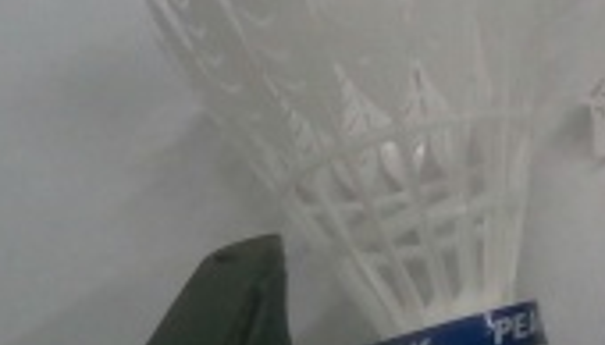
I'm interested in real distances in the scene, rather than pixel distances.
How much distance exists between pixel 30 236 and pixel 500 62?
0.081 meters

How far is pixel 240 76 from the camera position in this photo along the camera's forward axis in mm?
105

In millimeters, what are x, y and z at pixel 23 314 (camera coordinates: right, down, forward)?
(-44, 23, 125)

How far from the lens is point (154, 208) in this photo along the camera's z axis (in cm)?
13.6

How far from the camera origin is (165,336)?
0.248 feet

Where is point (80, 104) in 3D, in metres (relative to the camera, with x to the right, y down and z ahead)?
(-0.040, -0.012, 0.147)

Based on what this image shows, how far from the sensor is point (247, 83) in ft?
0.342

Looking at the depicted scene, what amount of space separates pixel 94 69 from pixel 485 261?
8.6cm

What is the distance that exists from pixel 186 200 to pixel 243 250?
4.2cm

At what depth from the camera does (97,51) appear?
154 millimetres

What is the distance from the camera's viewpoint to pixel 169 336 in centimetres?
7.5

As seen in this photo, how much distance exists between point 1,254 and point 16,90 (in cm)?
3.3

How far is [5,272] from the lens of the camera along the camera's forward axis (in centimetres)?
12.8

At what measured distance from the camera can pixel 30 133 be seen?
14.3 cm

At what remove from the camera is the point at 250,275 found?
8.9 centimetres

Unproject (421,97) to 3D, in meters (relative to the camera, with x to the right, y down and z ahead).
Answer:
(0.016, -0.009, 0.100)
